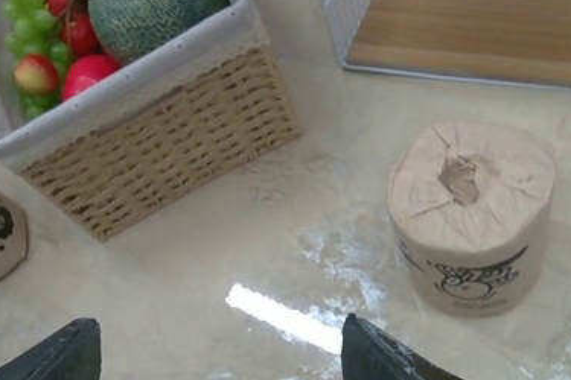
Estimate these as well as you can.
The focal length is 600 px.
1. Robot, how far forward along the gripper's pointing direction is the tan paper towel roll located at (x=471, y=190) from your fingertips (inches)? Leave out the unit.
8.1
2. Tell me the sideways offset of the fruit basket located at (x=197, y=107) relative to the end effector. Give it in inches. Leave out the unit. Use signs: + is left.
0.9
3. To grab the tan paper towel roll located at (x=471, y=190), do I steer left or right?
right
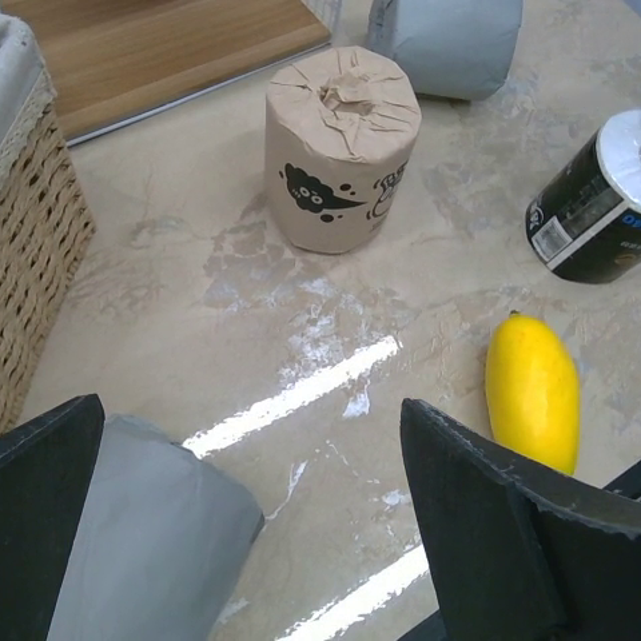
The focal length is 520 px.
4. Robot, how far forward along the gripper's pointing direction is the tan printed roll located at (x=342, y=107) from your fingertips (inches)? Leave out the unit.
10.2
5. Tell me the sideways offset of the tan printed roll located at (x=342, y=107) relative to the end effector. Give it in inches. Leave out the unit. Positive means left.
-2.1
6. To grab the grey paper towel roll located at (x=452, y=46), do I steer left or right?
right
